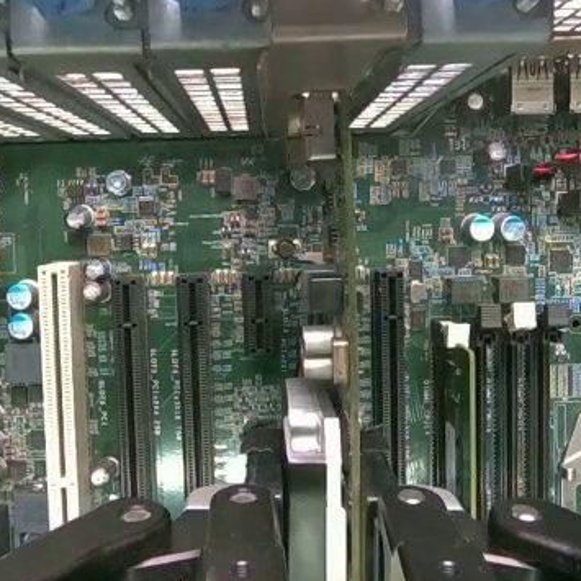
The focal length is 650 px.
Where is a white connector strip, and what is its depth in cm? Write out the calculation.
Position in the image: (61, 315)
Edges: (44, 395), (85, 393)
Apparent size = sqrt((85 - 44)**2 + (395 - 393)**2) = 41 px
Physical size ~ 1.2 cm
Distance from the camera = focal length * physical size / apparent size = 650 * 1.2 / 41 = 19.0 cm
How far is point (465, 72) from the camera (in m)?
0.121
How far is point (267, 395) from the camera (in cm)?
20.9
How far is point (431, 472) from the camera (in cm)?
21.0
